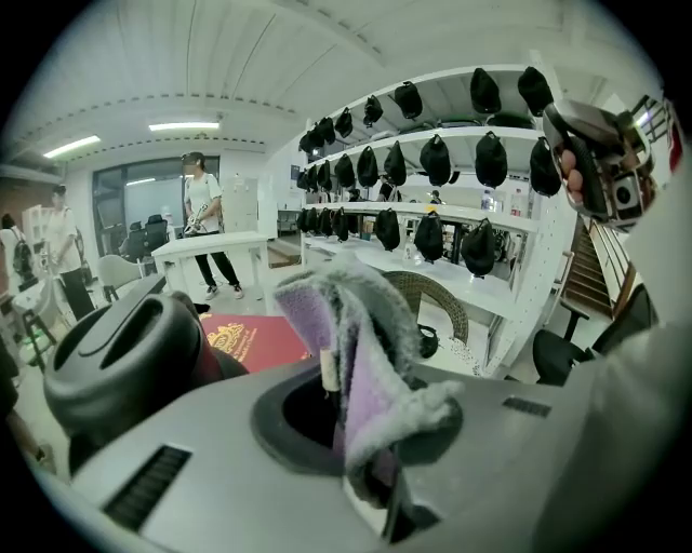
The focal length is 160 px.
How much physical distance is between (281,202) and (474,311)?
506.6 cm

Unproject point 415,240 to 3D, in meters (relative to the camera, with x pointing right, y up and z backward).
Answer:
(0.350, 0.183, -0.821)

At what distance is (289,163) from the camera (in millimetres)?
4160

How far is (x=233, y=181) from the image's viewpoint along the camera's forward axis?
124.61 inches

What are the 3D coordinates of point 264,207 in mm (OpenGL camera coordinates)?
(-2291, 1799, -3906)

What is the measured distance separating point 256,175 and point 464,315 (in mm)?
5132

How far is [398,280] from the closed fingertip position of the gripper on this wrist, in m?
0.702

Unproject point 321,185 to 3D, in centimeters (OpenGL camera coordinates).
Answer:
(-24.2, 77.6, -129.4)

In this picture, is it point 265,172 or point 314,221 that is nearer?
point 314,221

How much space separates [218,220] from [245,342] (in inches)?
76.42

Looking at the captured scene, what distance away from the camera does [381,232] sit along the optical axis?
3.175 feet

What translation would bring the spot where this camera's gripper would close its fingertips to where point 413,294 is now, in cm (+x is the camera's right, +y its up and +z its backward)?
(31.7, -4.7, -68.5)

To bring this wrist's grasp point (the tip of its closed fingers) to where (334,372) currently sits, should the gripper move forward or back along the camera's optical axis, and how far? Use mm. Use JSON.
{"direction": "back", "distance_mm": 29}

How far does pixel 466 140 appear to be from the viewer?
60.5 centimetres

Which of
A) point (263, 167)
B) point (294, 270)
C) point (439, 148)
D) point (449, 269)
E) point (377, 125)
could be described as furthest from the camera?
point (263, 167)

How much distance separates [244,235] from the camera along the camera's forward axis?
122.4 centimetres

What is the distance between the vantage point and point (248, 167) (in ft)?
11.219

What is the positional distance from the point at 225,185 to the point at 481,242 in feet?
15.776

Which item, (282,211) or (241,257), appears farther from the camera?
(282,211)

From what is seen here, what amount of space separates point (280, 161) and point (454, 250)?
496.6 centimetres

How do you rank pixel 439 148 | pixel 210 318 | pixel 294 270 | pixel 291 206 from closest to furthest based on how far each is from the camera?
pixel 210 318, pixel 439 148, pixel 294 270, pixel 291 206

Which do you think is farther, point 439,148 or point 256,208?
point 256,208

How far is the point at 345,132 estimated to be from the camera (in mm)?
1028

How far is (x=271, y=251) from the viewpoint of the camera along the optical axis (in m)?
3.402

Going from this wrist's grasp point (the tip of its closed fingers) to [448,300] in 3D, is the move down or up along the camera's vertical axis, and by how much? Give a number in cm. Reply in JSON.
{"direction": "down", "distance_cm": 8.2}

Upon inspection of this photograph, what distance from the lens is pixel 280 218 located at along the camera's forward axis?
4.472m

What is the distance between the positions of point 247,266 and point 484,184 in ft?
11.091
